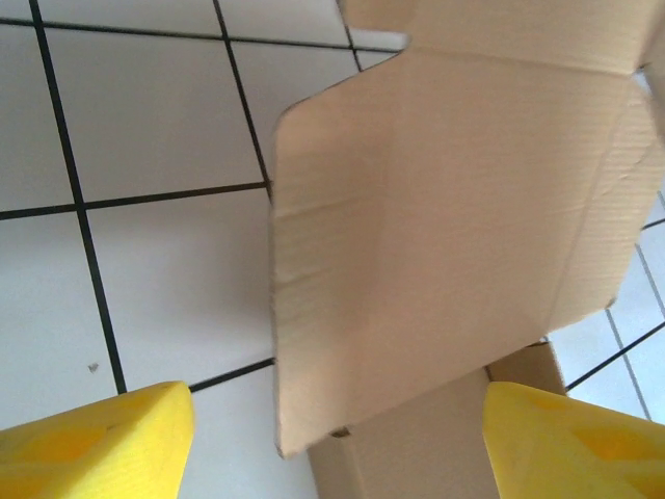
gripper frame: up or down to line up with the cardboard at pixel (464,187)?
up
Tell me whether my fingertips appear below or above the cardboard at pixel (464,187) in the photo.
below
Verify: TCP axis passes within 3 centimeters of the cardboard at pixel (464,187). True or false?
false
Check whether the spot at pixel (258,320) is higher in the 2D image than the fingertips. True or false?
true
